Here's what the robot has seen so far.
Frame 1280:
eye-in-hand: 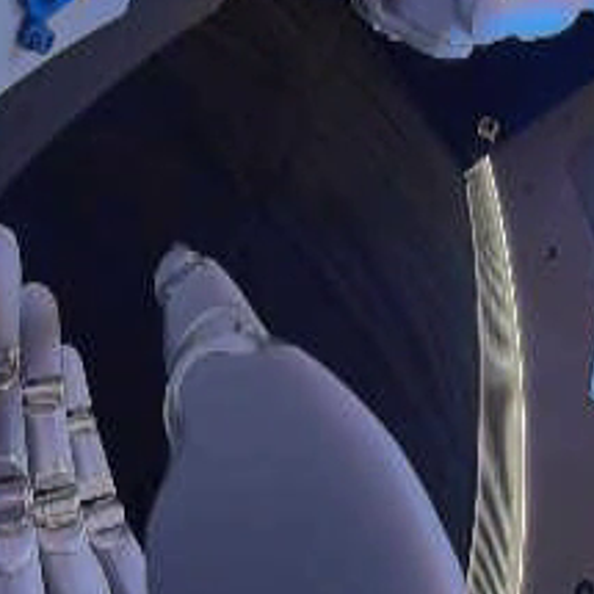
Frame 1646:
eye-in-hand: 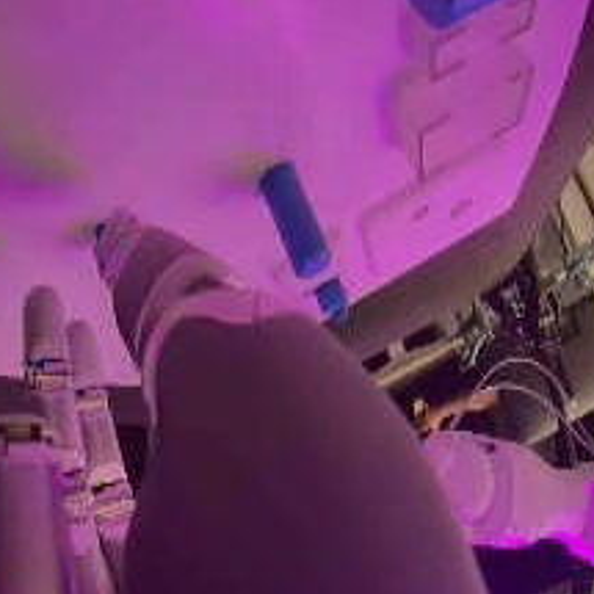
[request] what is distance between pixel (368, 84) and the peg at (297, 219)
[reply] 0.06 m.
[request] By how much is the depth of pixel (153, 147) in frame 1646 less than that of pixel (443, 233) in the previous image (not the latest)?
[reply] 2.10 m.
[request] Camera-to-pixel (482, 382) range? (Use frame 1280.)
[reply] 2.21 m.
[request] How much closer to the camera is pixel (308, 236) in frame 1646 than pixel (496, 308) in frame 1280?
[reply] 2.29 m.
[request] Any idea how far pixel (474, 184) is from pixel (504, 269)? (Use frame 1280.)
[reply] 0.73 m.
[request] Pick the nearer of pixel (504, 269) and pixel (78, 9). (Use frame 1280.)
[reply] Pixel (78, 9).
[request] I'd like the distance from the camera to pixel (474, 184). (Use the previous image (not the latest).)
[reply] 3.02 m.
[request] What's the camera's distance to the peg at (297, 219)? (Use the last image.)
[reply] 0.15 m.
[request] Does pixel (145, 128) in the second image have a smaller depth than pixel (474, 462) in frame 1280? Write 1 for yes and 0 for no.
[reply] 1
